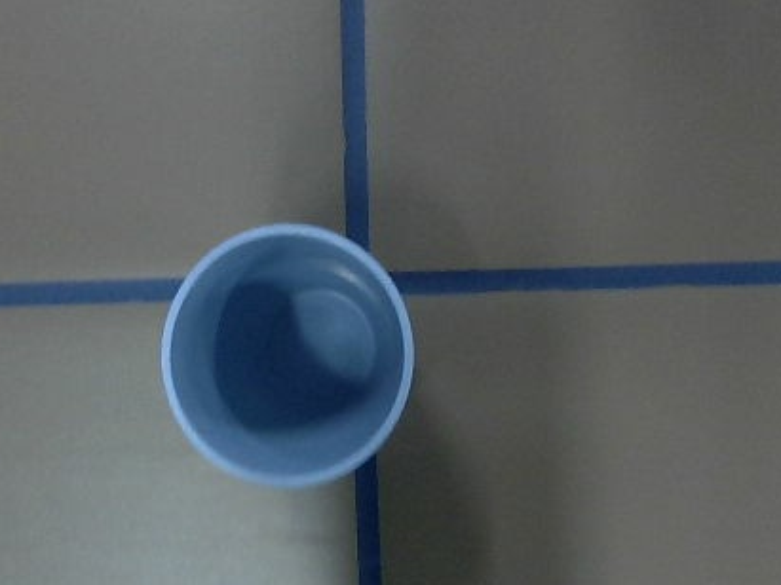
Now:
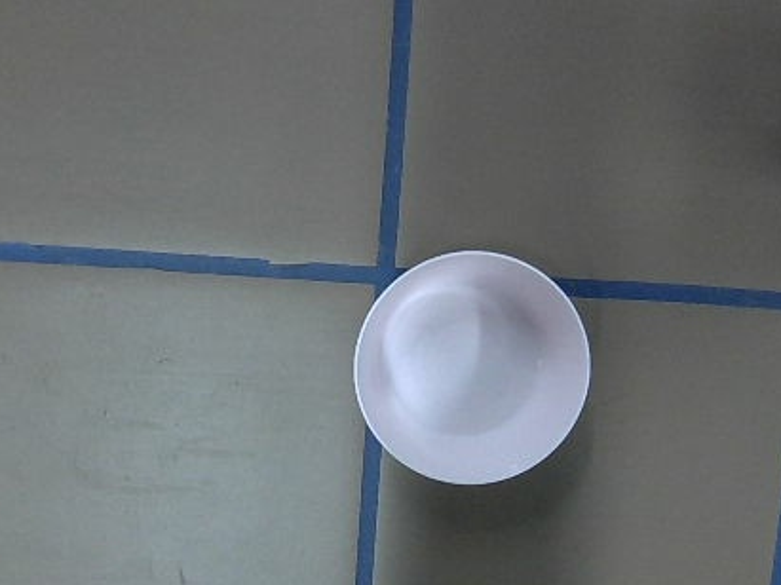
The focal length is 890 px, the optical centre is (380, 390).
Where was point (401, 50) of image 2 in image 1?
[373, 567]
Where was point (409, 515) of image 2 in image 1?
out of view
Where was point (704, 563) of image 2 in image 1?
out of view
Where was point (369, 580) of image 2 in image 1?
out of view
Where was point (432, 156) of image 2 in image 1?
out of view
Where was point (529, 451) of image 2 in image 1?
out of view
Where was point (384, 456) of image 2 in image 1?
out of view
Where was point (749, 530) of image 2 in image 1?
out of view
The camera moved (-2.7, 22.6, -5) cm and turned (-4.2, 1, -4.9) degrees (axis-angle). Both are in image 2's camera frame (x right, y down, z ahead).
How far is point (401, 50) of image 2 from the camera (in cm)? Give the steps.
Match in image 1: (373, 567)
Lens distortion: small
With the camera's turn undone = (373, 567) rotated by (4.2, -1, 4.9) degrees = (345, 498)
Parallax in y = 498 - 50 = 448 px
Pixels from centre = 498 - 390 = 108 px
Depth = (focal length × move down - pixels from centre × move ahead) / parallax = (890 × 22.6 - 108 × (-5)) / 448 = (20114 - (-540)) / 448 = 20654 / 448 = 46.1 cm
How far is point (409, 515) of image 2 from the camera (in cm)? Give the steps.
Match in image 1: out of view, so can't triangulate
Depth by eye ≈ 51.0 cm
